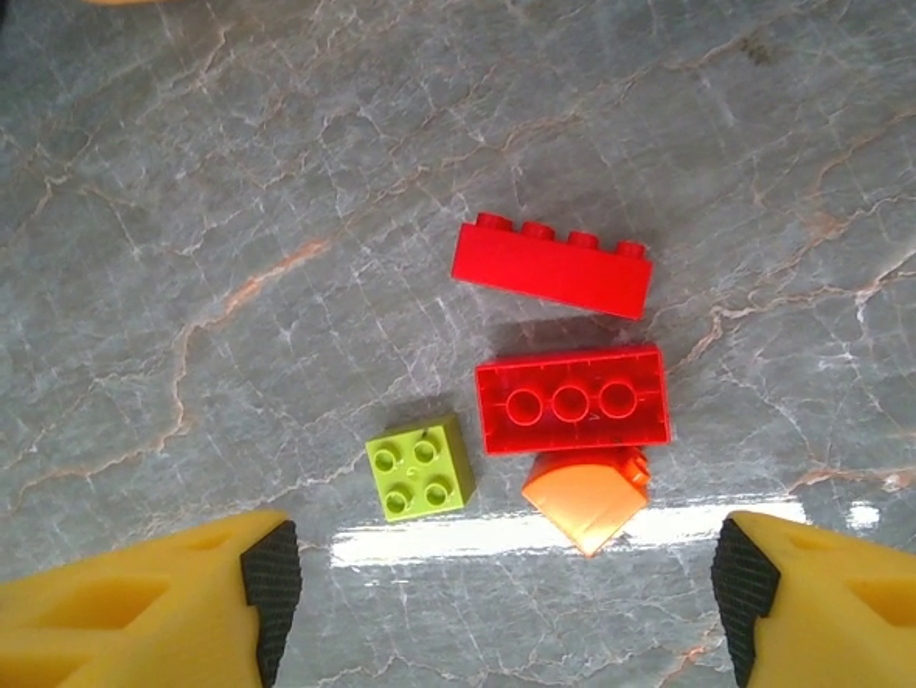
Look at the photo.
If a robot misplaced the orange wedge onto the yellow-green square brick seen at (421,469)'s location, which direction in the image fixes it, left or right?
right
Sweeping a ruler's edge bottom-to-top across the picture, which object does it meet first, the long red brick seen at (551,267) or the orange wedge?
the orange wedge
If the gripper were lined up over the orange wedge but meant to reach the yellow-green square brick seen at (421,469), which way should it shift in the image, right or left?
left
